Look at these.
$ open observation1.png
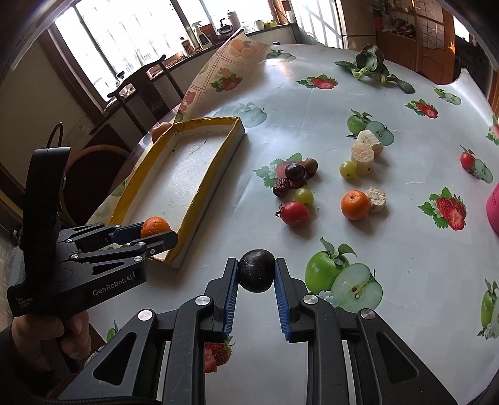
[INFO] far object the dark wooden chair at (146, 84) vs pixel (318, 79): the dark wooden chair at (146, 84)
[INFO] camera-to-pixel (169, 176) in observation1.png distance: 14.3 inches
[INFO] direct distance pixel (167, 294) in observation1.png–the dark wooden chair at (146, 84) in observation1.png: 51.6 inches
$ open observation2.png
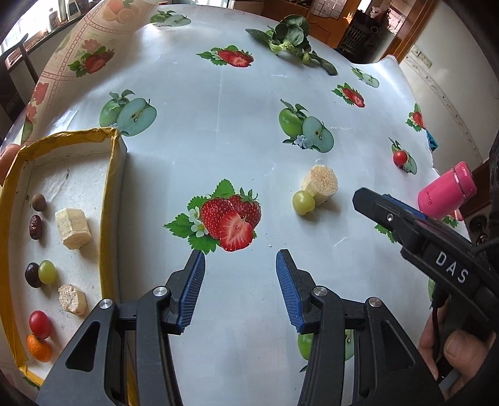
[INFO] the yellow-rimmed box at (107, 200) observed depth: 5.4 inches
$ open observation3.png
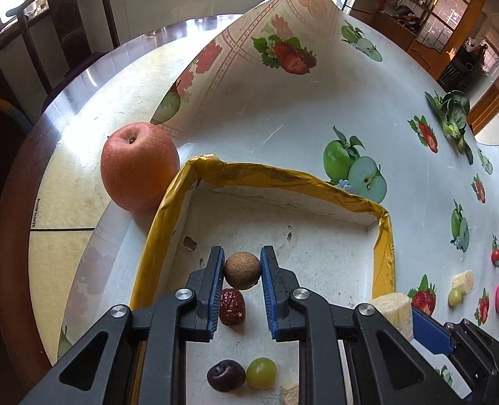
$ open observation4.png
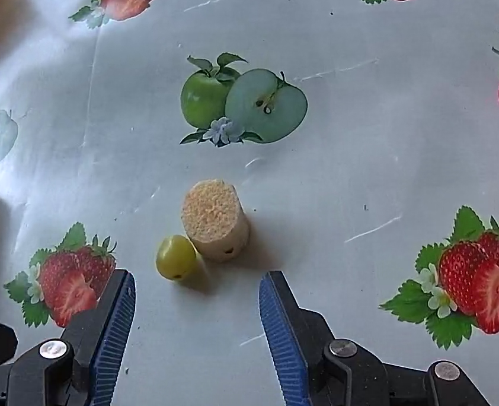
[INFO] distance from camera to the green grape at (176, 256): 7.8 inches
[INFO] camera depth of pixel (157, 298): 8.1 inches
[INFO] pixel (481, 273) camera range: 6.8 inches
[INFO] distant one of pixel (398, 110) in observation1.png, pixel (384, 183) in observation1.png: pixel (398, 110) in observation1.png
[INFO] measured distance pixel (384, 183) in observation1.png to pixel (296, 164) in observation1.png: 5.2 inches
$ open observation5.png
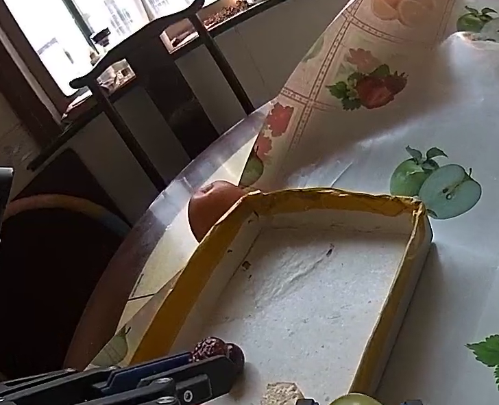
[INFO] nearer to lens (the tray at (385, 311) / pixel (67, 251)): the tray at (385, 311)
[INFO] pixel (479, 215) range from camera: 12.1 inches
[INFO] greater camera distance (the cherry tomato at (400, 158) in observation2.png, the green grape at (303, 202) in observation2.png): the cherry tomato
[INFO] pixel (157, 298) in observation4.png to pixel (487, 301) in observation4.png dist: 7.5 inches
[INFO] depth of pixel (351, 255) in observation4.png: 7.7 inches
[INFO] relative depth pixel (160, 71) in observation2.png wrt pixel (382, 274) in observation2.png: 1.3 inches
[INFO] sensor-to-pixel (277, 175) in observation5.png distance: 19.3 inches
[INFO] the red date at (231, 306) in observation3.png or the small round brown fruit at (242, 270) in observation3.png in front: the small round brown fruit
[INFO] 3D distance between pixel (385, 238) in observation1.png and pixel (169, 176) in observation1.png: 15.3 inches
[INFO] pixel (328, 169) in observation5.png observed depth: 17.7 inches
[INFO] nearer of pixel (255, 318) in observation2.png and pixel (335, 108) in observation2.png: pixel (255, 318) in observation2.png
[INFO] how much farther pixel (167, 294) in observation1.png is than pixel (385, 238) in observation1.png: 1.7 inches
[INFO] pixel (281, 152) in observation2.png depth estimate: 9.1 inches
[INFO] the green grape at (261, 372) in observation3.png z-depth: 4.9 inches
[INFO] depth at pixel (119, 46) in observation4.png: 11.2 inches
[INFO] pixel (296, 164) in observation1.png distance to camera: 10.2 inches
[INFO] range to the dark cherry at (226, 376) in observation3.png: 4.6 inches
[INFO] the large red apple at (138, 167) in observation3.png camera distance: 5.3 inches
